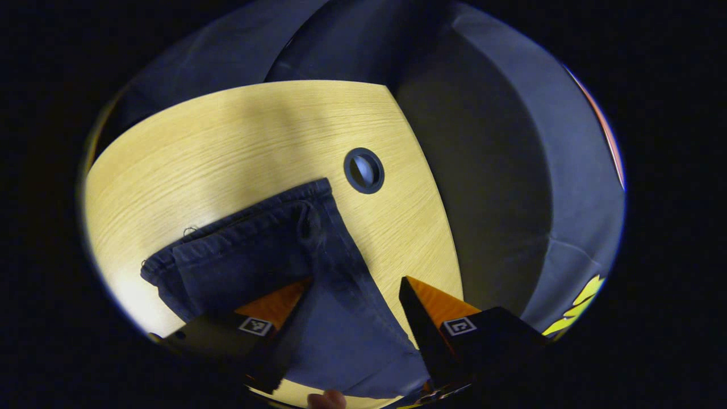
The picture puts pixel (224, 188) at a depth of thirteen centimetres.
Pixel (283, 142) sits eighteen centimetres from the camera.
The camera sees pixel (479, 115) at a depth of twenty-one centimetres.
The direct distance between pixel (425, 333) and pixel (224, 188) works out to twenty centimetres.
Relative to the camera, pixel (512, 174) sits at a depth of twenty-one centimetres.
